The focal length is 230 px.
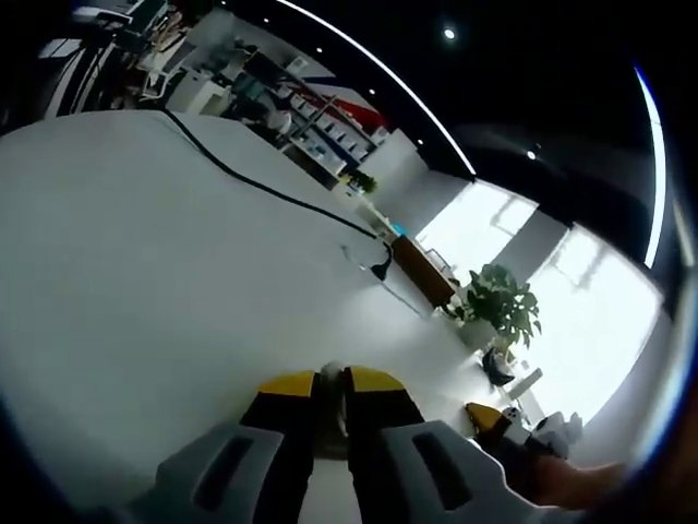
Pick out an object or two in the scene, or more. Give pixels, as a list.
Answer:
- black cable (262, 183)
- white table (131, 262)

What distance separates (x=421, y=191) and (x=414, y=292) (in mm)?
5126

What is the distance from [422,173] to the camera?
5.335 metres

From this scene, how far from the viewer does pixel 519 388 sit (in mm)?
765

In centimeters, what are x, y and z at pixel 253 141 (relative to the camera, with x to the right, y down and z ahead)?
(-27.4, -38.4, 60.8)

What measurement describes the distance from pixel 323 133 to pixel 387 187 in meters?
2.019

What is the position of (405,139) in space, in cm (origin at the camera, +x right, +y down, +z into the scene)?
(154.1, -304.8, 487.2)

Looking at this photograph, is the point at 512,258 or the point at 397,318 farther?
the point at 512,258

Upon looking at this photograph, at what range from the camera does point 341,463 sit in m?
0.088

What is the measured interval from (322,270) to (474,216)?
4066 millimetres

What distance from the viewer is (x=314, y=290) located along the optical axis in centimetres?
23.7

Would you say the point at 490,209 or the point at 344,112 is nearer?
the point at 490,209

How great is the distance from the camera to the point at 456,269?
10.653ft

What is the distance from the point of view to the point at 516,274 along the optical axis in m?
2.275

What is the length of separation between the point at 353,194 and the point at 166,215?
9.238ft

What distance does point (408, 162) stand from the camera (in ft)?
16.934

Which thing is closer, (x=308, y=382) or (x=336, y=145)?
(x=308, y=382)

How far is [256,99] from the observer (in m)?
3.065
